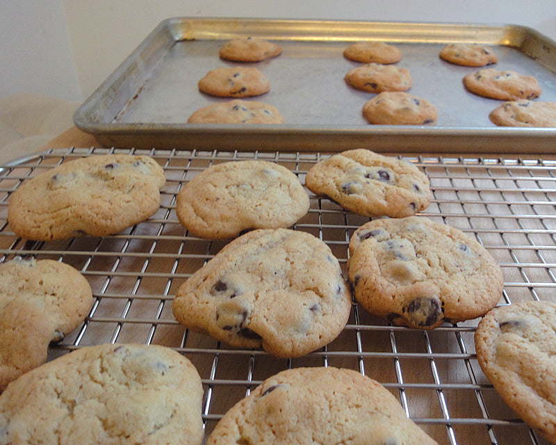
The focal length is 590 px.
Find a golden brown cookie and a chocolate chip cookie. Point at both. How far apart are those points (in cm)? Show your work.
Golden brown cookie: at (422, 272), depth ≈ 27.6 cm
Chocolate chip cookie: at (268, 294), depth ≈ 26.4 cm
Gap in the image plane ≈ 7.2 cm
Depth gap = 27.6 - 26.4 = 1.2 cm
Straight-line distance = √(gap in the image plane² + depth gap²) = √(7.2² + 1.2²) = 7.3 cm
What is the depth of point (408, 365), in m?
0.258
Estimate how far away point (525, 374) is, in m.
0.237
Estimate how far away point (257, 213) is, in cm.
31.1
